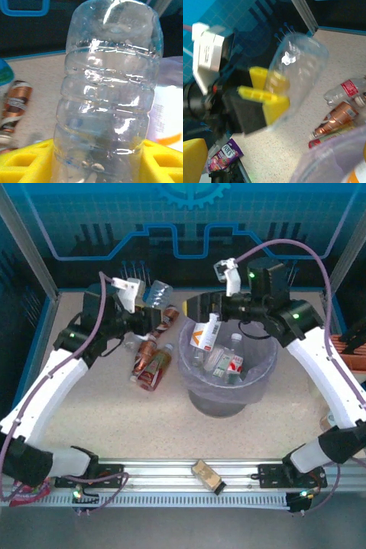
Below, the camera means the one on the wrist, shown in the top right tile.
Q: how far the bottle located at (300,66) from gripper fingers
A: Approx. 9.4 centimeters
